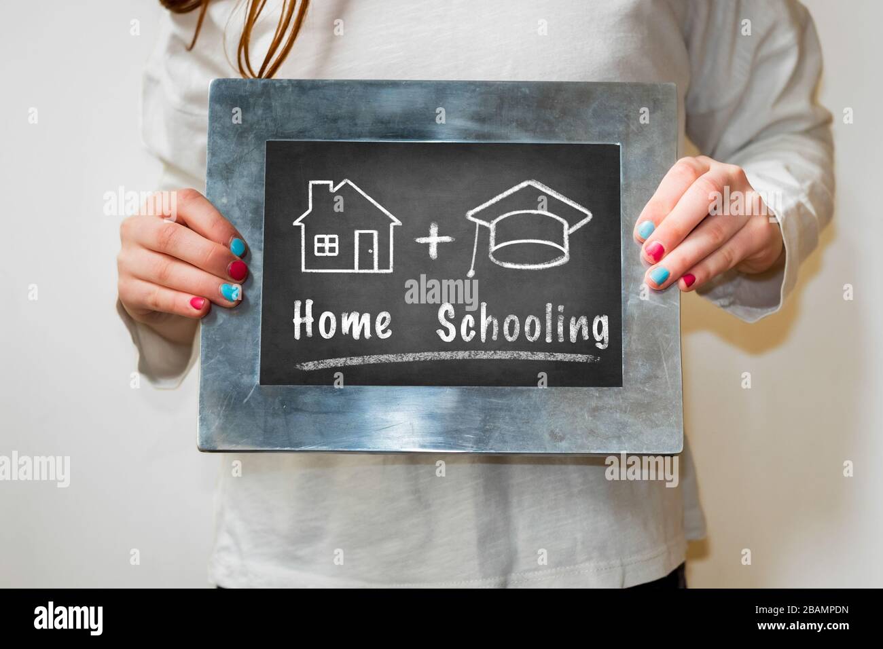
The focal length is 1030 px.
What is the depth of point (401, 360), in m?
0.55
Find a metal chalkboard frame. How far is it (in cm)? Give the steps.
Position in the image: (441, 408)
Opposite edges: (250, 267), (677, 291)
Size in pixels = sqrt((677 - 250)**2 + (291 - 267)**2) = 428 px
True size ~ 22.9 cm
Depth = focal length * true size / size in pixels = 1030 * 22.9 / 428 = 55.1 cm
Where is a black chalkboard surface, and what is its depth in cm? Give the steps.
Position in the image: (440, 265)
Opposite edges: (265, 262), (620, 265)
Size in pixels = sqrt((620 - 265)**2 + (265 - 262)**2) = 355 px
True size ~ 19.1 cm
Depth = focal length * true size / size in pixels = 1030 * 19.1 / 355 = 55.4 cm
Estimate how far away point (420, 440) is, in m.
0.54
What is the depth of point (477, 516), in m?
0.61
